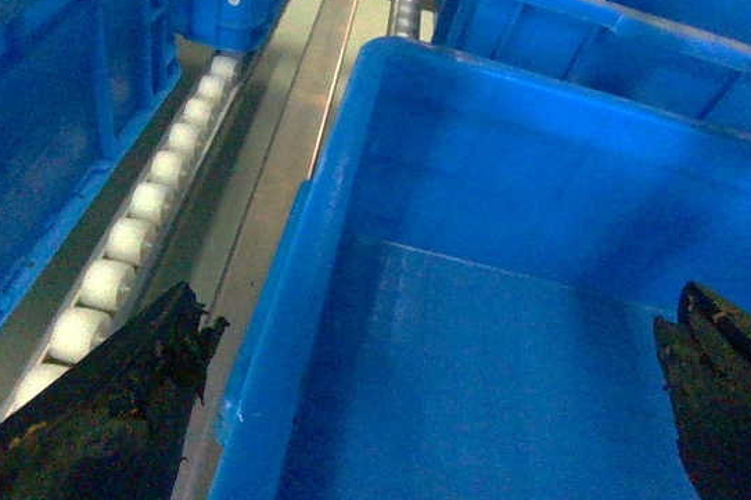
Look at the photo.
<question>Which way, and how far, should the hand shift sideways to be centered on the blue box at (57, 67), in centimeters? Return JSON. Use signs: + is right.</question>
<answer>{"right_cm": -18.8}</answer>
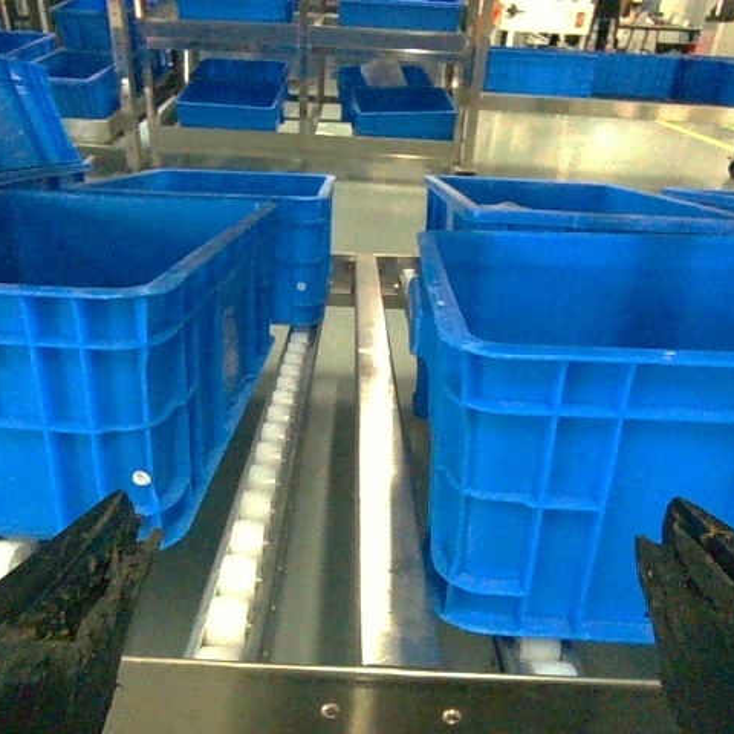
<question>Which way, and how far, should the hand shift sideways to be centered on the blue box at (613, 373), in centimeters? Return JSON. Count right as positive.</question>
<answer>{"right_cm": 10.3}</answer>
